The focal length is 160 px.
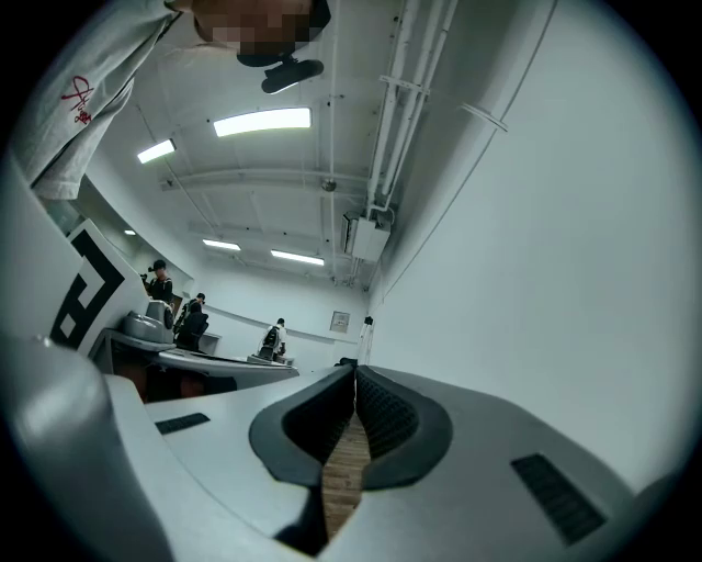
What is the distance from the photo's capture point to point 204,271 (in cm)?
465.2

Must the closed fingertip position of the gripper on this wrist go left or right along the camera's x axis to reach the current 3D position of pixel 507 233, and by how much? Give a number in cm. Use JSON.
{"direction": "right", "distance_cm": 68.7}

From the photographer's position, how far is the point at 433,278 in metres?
1.268

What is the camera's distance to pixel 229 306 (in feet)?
14.425

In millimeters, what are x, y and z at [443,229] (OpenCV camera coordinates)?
(705, -430, 1204)

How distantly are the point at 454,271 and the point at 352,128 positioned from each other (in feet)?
7.752

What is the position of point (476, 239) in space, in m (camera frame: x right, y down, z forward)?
(0.680, -0.246, 0.796)

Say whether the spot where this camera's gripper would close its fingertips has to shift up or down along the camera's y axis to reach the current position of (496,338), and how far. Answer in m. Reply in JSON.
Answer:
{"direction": "down", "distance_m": 0.181}

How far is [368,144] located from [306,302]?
412.0cm

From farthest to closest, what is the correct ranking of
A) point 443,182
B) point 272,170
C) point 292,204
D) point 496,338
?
point 292,204 > point 272,170 > point 443,182 > point 496,338

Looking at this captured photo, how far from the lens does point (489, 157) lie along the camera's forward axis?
648 millimetres

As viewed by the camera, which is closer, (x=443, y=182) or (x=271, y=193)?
(x=443, y=182)

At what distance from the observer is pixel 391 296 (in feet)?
8.303

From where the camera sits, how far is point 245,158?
7.192ft

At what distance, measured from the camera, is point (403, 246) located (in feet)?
7.507

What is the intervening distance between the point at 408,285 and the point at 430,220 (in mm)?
761

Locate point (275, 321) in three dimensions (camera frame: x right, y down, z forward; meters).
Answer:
(-2.306, 1.087, 4.441)

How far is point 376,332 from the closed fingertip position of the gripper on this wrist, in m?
3.062

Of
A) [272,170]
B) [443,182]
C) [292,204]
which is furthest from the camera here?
[292,204]

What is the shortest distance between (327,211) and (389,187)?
1719 mm

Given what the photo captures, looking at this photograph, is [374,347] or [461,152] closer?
[461,152]

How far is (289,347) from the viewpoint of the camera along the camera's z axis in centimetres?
425.0

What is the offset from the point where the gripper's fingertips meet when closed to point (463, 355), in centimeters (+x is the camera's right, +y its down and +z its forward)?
(57.1, 32.3, 63.3)

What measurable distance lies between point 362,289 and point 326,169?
3.461m

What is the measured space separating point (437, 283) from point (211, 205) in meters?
5.095

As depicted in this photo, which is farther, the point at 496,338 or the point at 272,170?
the point at 272,170

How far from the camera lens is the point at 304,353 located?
4.243 meters
